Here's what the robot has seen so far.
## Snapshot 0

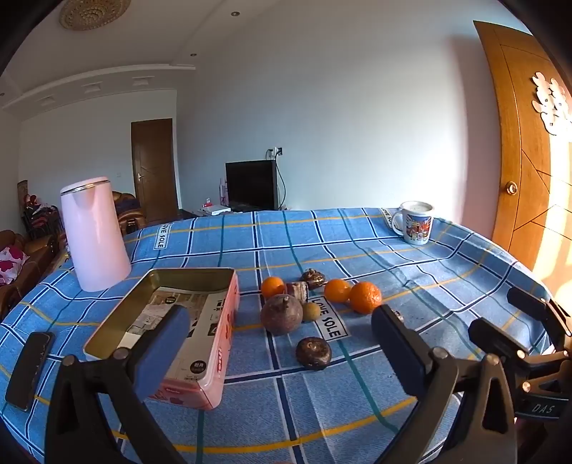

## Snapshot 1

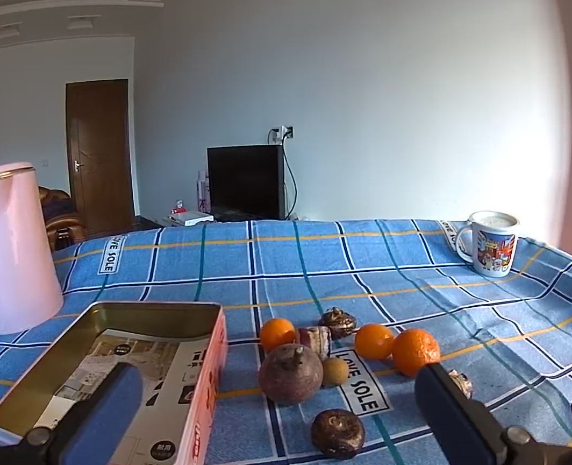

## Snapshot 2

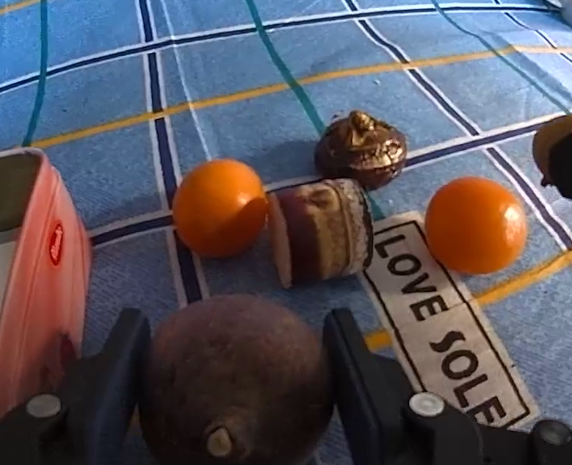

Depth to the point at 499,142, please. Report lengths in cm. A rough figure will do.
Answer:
The distance from the camera to the point at 499,142 is 21 centimetres.
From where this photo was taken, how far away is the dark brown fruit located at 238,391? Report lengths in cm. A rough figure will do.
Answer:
The depth at the dark brown fruit located at 238,391 is 9 centimetres.
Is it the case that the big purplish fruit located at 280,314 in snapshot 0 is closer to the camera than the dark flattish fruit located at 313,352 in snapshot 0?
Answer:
Nope.
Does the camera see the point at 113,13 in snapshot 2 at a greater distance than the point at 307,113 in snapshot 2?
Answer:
Yep.
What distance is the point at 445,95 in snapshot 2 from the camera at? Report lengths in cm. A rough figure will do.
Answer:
Relative to the camera, the point at 445,95 in snapshot 2 sits at a depth of 24 centimetres.
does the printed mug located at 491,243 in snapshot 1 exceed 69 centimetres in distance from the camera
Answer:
Nope.
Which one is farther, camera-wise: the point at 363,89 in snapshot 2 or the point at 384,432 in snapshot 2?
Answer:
Between the point at 363,89 in snapshot 2 and the point at 384,432 in snapshot 2, the greater distance from the camera belongs to the point at 363,89 in snapshot 2.
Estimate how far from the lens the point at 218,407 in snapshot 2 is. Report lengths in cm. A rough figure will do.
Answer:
The point at 218,407 in snapshot 2 is at a depth of 9 centimetres.
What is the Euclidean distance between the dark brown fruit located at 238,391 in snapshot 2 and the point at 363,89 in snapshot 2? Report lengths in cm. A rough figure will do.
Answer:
A straight line from the dark brown fruit located at 238,391 in snapshot 2 to the point at 363,89 in snapshot 2 would be 20 centimetres long.
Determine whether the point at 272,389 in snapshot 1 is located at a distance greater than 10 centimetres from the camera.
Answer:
Yep.
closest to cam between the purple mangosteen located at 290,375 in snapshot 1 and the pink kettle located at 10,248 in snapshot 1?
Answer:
The nearer to the camera, of the purple mangosteen located at 290,375 in snapshot 1 and the pink kettle located at 10,248 in snapshot 1, is the purple mangosteen.
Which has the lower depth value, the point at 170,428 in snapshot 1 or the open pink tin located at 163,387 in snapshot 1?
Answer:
Comparing the point at 170,428 in snapshot 1 with the open pink tin located at 163,387 in snapshot 1, the nearer to the camera is the point at 170,428 in snapshot 1.
